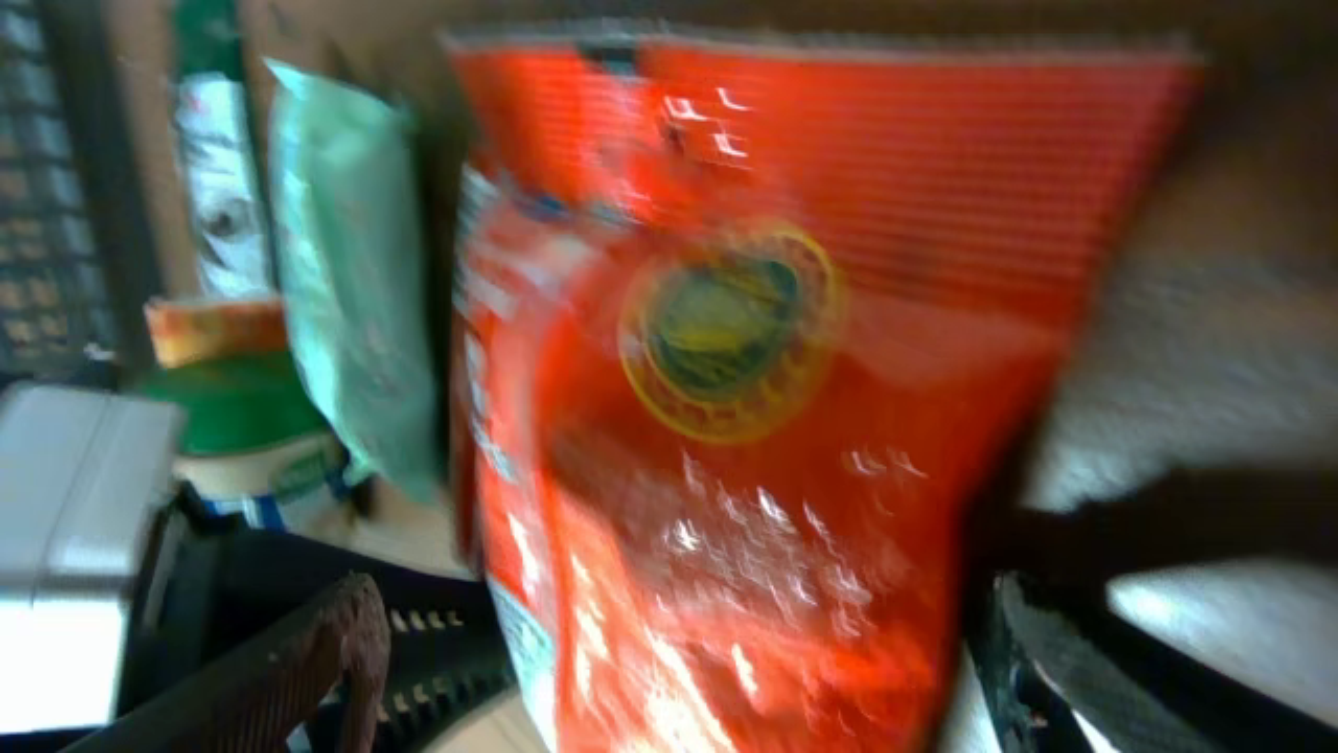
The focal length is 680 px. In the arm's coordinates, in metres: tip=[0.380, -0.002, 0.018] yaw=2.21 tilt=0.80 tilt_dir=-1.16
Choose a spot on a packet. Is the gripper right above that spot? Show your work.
Packet: at (768, 377)
Going straight down, the gripper lands at: (685, 608)
Gap right in the image ≈ 0.006 m
Gap up in the image ≈ 0.034 m
Image right, in the arm's axes = (cos(yaw), sin(yaw)) = (cos(2.21), sin(2.21)) = (-0.597, 0.803)
Image up, in the arm's axes = (-sin(yaw), cos(yaw)) = (-0.803, -0.597)
Move = gap right × image right + gap up × image up = 0.006 × (-0.597, 0.803) + 0.034 × (-0.803, -0.597) = (-0.031, -0.015) m
Target = tip + move = (0.380, -0.002) + (-0.031, -0.015) = (0.349, -0.017) m
Length of the move = √((-0.031)² + (-0.015)²) = 0.034 m
Lined up (within 0.02 m)? 0.034 ≥ 0.02, so no
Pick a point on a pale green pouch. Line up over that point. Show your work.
Pale green pouch: at (341, 168)
Going straight down, the gripper lands at: (685, 608)
Gap right in the image ≈ -0.137 m
Gap up in the image ≈ 0.063 m
Image right, in the arm's axes = (cos(yaw), sin(yaw)) = (cos(2.21), sin(2.21)) = (-0.597, 0.803)
Image up, in the arm's axes = (-sin(yaw), cos(yaw)) = (-0.803, -0.597)
Move = gap right × image right + gap up × image up = -0.137 × (-0.597, 0.803) + 0.063 × (-0.803, -0.597) = (0.031, -0.148) m
Target = tip + move = (0.380, -0.002) + (0.031, -0.148) = (0.411, -0.150) m
Length of the move = √(0.031² + (-0.148)²) = 0.151 m
Lined up to begin with (within 0.02 m)? 0.151 ≥ 0.02, so no
